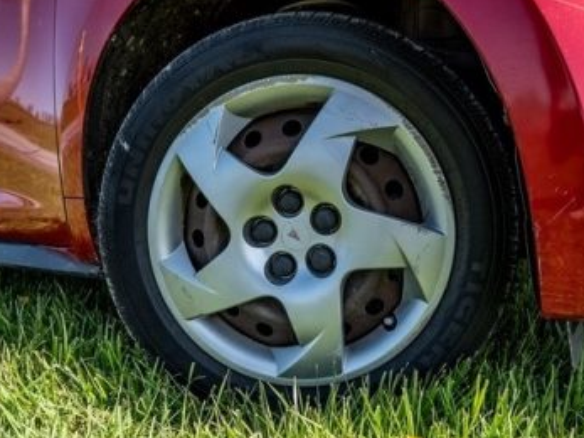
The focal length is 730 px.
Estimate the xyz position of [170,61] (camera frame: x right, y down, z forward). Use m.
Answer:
(-0.25, -0.33, 1.56)

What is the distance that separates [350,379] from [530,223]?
439 millimetres

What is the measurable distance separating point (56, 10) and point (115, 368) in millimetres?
790

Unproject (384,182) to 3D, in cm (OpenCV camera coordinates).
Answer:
(18, -7, 138)

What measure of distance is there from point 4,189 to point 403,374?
1.13 metres

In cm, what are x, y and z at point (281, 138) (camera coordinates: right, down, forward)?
(-2, -15, 144)

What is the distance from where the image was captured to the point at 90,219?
164 centimetres

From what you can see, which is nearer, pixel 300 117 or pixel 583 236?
pixel 583 236

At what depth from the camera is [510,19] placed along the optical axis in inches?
45.6

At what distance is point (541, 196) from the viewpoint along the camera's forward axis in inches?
46.9

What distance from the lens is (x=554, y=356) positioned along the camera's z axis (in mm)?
1532

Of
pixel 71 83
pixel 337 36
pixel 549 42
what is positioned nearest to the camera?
pixel 549 42

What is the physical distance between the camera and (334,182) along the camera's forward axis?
135cm

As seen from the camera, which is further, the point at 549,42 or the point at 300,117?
the point at 300,117

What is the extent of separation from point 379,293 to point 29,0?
1.04m

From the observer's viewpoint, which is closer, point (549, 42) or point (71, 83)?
point (549, 42)

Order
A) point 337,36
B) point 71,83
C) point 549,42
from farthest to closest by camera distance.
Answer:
point 71,83 > point 337,36 > point 549,42

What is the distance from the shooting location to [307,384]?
1381 millimetres

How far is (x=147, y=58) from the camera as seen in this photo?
1.65 m

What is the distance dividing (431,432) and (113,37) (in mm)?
1006

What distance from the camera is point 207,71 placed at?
4.67 ft

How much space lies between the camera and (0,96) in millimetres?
1772
